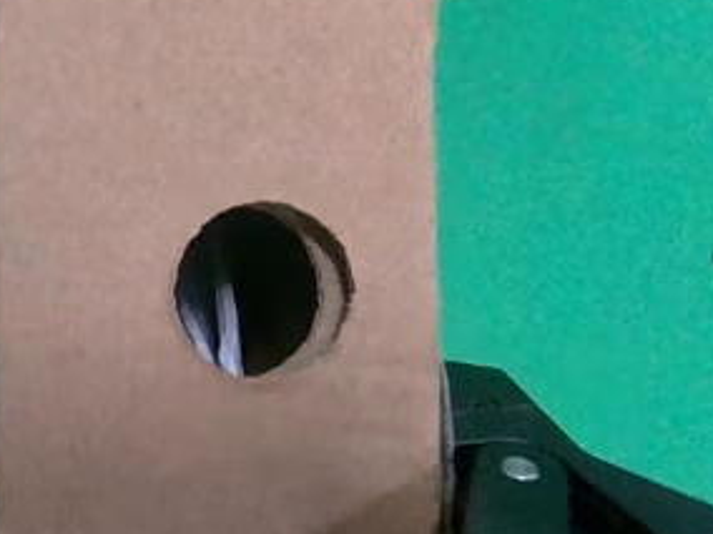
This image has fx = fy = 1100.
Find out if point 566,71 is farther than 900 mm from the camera no
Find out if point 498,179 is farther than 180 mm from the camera yes
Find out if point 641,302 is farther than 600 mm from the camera no
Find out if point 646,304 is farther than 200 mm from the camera yes
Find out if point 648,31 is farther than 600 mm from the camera no
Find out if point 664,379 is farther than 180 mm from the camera yes
